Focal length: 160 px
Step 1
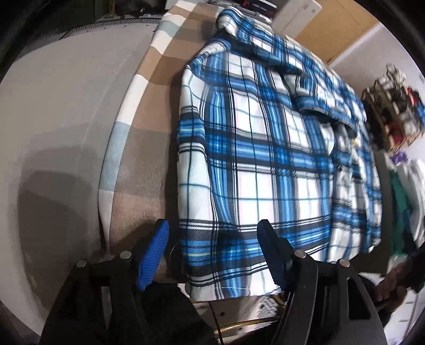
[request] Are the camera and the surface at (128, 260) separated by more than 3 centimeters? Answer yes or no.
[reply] Yes
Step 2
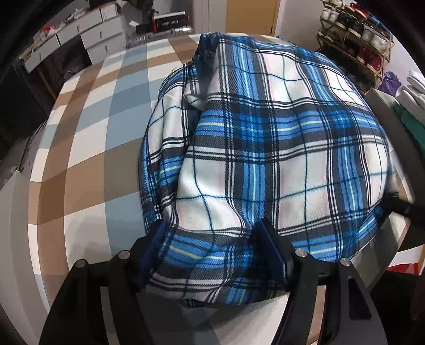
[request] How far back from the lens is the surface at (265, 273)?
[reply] 8.6 centimeters
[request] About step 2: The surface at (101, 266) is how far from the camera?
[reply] 6.1 centimeters
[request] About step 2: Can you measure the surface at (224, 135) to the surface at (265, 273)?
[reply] 9.3 centimeters
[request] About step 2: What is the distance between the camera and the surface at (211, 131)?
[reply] 10.6 centimeters
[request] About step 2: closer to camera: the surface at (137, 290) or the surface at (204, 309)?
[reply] The surface at (137, 290)
